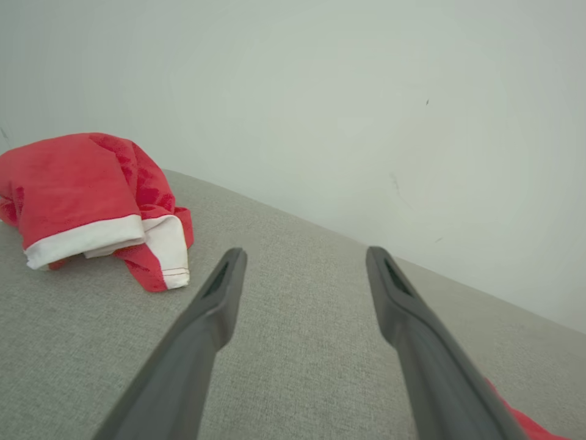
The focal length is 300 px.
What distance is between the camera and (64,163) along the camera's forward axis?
233 millimetres

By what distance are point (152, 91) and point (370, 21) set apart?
441mm

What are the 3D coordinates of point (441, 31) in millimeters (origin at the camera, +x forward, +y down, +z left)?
(509, -331, -259)

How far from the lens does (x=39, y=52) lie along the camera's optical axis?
59.5 centimetres

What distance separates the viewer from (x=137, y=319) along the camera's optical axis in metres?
0.21

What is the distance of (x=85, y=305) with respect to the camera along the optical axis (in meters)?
0.21

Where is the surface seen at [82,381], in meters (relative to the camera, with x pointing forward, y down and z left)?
(0.171, 0.092, 0.120)

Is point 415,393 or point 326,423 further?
point 326,423

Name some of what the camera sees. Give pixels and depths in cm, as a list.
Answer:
- crumpled red garment (79, 189): 22.2 cm
- grey cushion (304, 367): 22.4 cm

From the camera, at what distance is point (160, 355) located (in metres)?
0.07

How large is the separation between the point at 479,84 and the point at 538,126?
148mm

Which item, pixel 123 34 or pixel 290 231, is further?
pixel 123 34

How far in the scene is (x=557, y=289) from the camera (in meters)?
0.70

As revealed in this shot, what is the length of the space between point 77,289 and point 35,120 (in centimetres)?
67.0

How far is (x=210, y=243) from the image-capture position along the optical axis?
313 millimetres

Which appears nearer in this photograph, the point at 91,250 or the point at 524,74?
the point at 91,250

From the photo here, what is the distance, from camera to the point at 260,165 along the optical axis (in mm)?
646

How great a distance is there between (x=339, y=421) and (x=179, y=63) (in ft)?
2.07
